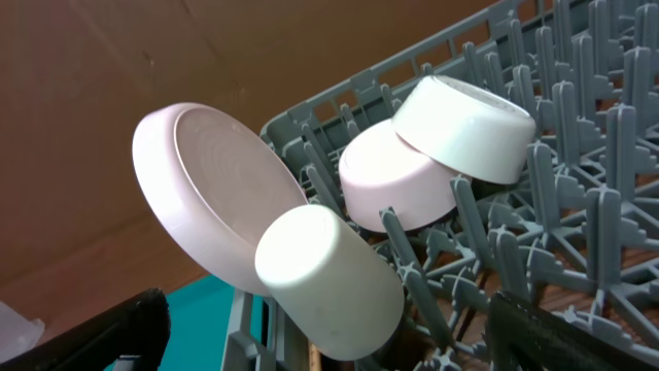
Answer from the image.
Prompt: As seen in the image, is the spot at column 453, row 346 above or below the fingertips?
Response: below

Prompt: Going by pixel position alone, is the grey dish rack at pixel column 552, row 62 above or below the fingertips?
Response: above

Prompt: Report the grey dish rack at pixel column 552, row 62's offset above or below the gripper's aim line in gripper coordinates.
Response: 0.044 m up

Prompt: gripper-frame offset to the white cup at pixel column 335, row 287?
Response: 0.004 m right, 0.054 m down and 0.069 m forward

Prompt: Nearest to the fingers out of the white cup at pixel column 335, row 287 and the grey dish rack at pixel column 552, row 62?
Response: the white cup

